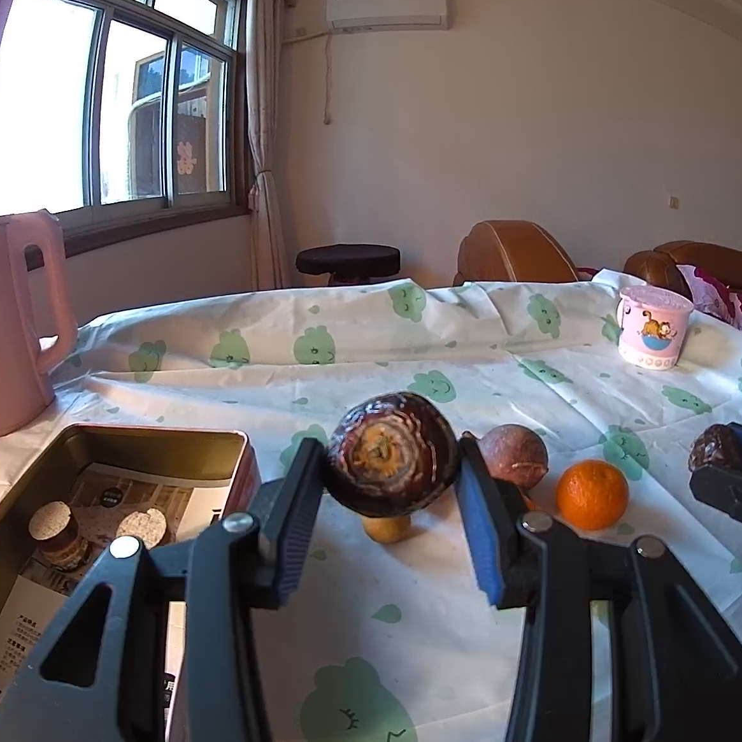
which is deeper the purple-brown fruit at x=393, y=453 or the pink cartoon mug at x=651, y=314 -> pink cartoon mug
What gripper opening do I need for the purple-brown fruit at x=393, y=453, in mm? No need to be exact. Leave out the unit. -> 39
